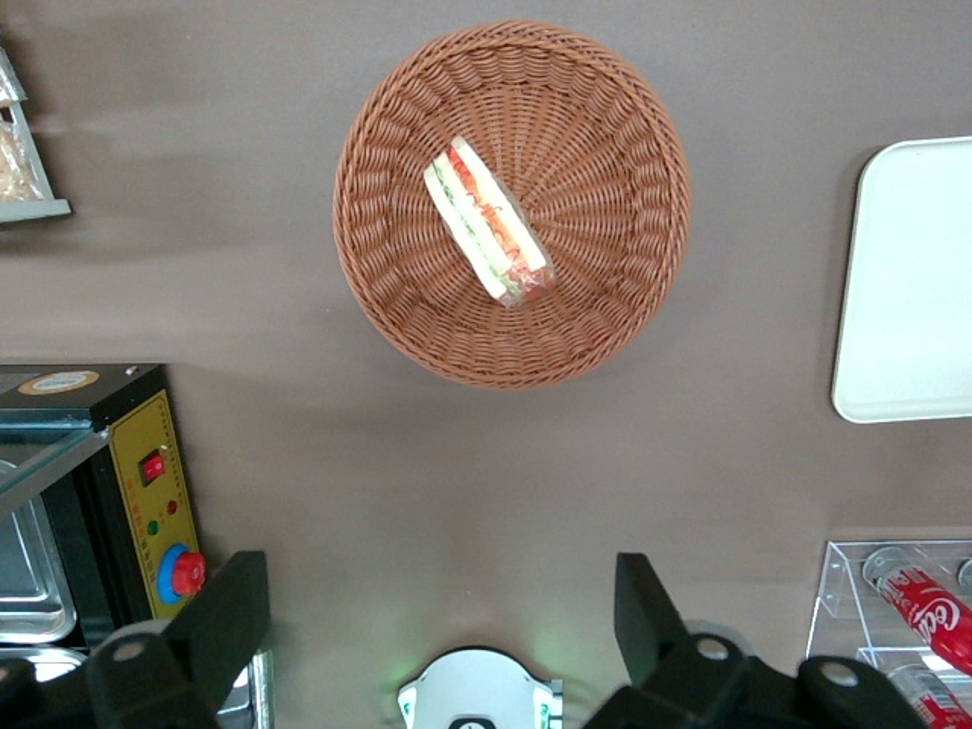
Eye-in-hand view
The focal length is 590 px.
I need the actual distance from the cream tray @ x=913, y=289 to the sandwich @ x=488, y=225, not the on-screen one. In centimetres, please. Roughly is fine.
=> I get 42 centimetres.
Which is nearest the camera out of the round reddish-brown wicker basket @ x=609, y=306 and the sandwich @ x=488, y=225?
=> The sandwich is nearer.
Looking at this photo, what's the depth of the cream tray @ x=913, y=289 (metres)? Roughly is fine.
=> Looks like 0.55 metres.
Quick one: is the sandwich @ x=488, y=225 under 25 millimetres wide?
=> No.
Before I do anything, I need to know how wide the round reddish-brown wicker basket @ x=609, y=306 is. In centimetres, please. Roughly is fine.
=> I'd put it at 29 centimetres.
